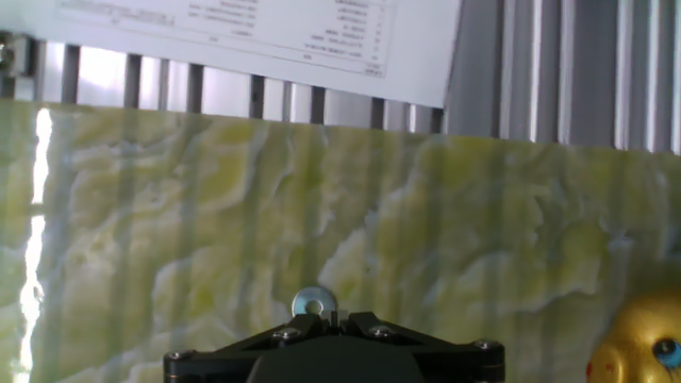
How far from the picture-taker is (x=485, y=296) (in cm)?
31.5

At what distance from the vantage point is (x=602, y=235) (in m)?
0.317

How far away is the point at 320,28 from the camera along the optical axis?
314 millimetres

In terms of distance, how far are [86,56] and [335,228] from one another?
19.5 centimetres

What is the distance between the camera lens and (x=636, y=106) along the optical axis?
0.321m

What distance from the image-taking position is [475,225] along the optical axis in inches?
12.42

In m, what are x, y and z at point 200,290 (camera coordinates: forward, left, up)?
(0.310, 0.092, -0.067)

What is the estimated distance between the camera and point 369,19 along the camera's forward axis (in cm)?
31.5

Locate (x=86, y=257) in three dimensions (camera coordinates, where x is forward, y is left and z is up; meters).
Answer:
(0.309, 0.164, -0.045)

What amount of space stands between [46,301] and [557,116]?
0.352 m

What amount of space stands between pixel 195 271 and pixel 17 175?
0.129 m

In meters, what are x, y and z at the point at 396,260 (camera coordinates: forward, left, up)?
(0.314, -0.034, -0.048)

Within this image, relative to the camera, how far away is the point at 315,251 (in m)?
0.313

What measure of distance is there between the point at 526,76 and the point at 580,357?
0.618 ft

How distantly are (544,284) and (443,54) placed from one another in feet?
0.539

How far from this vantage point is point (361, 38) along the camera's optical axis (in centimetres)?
31.5

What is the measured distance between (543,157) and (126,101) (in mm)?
274

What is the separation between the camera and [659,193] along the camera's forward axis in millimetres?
319
